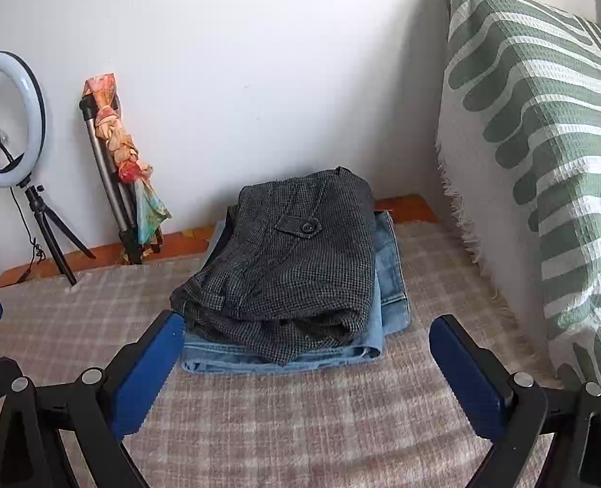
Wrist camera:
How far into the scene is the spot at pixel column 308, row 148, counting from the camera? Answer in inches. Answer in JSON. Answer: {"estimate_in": 18.1}
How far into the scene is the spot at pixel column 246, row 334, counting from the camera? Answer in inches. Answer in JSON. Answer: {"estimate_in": 10.8}
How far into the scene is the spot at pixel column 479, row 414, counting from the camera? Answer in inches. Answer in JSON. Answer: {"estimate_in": 2.4}
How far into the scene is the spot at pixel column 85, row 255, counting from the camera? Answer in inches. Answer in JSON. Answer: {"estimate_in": 20.6}
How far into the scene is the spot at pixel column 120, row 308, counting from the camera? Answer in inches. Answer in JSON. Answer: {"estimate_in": 15.3}
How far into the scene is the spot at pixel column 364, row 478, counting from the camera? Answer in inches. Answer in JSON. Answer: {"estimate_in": 7.6}
